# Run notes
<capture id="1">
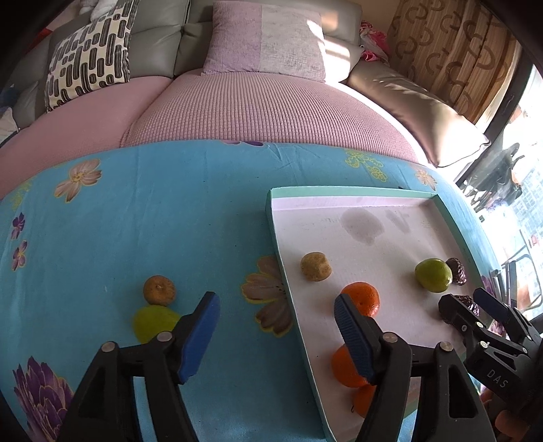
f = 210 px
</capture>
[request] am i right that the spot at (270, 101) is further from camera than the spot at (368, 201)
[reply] yes
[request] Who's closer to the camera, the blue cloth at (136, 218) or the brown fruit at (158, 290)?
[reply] the brown fruit
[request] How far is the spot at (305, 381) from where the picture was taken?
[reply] 0.134 meters
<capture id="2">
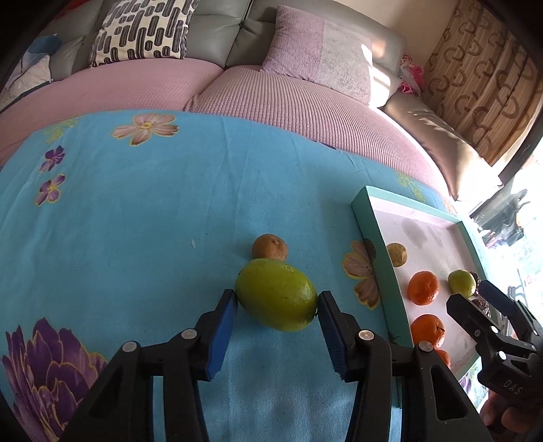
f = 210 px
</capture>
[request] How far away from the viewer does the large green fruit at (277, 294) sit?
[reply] 0.102 meters
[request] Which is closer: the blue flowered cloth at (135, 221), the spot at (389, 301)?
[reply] the blue flowered cloth at (135, 221)
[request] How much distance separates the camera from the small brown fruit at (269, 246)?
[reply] 0.143 meters
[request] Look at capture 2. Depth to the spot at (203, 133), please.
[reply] 0.216 meters
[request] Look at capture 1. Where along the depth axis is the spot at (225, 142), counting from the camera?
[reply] 0.260 meters
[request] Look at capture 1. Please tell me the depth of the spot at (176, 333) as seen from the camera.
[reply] 0.073 meters
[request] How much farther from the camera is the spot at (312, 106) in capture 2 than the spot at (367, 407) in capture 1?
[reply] 0.257 meters
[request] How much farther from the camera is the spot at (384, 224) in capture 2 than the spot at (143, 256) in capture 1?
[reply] 0.067 meters
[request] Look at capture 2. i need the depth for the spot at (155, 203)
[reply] 0.150 meters
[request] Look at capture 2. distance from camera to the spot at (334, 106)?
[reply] 0.403 meters
